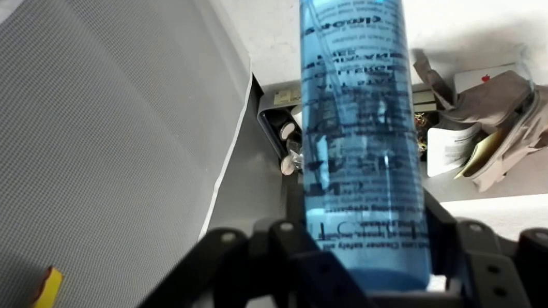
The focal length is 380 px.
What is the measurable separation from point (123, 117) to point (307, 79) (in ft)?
0.844

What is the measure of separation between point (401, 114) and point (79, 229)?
0.884 feet

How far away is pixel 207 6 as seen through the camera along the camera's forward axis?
0.497 m

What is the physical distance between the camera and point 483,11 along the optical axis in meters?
0.551

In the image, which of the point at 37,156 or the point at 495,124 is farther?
the point at 495,124

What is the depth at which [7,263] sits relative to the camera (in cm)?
25.2

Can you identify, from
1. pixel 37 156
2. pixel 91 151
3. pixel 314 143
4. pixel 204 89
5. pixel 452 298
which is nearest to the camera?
pixel 452 298

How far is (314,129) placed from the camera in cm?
15.0

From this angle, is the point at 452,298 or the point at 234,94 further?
the point at 234,94

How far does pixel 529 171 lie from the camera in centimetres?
68.9

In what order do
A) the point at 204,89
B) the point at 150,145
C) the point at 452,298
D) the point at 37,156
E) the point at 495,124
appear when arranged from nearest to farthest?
the point at 452,298 < the point at 37,156 < the point at 150,145 < the point at 204,89 < the point at 495,124

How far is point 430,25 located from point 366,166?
0.528 meters

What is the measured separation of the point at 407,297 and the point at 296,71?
61.7 cm

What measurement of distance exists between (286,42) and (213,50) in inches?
6.56

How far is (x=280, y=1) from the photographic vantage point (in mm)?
569

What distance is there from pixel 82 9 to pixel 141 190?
0.168 metres

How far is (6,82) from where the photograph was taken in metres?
0.266

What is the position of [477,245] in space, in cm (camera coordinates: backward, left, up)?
(-11.0, -6.1, -2.7)

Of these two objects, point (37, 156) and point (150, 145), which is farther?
point (150, 145)

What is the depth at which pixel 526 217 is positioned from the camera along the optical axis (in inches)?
26.29

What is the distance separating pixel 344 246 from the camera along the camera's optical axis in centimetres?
13.1

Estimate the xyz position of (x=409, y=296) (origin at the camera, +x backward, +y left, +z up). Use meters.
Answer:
(-0.093, -0.034, -0.036)

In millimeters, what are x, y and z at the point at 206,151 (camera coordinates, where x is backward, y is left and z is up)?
(-485, 86, 3)
